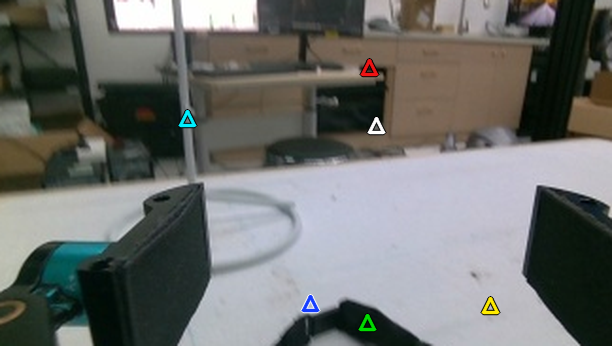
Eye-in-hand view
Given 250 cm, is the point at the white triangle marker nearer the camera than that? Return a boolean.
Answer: false
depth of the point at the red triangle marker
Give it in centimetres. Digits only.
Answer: 293.4
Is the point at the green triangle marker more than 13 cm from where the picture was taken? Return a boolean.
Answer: true
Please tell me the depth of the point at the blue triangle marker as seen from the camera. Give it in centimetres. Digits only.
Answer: 22.3
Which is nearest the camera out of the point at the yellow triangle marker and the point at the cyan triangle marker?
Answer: point at the yellow triangle marker
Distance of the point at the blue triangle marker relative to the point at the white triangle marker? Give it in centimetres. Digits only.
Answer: 302.7
